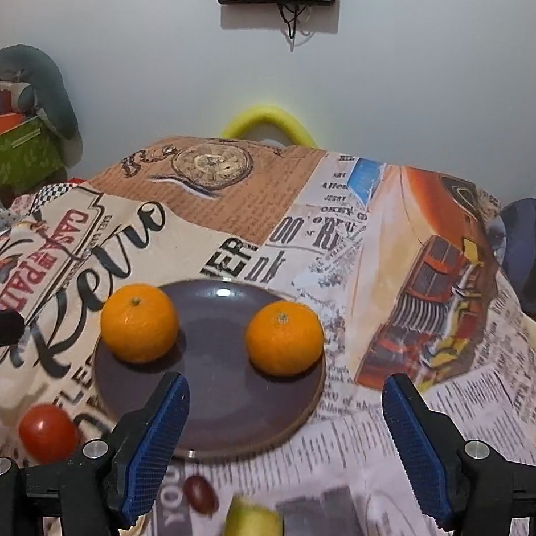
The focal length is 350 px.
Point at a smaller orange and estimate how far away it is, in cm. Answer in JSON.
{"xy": [282, 336], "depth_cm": 26.7}
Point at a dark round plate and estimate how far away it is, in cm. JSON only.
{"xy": [241, 413], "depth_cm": 25.7}
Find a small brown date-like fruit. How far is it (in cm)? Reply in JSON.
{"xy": [200, 495], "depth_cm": 19.5}
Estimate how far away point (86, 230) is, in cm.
42.9
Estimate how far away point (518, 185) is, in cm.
117.2
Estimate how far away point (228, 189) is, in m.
0.50
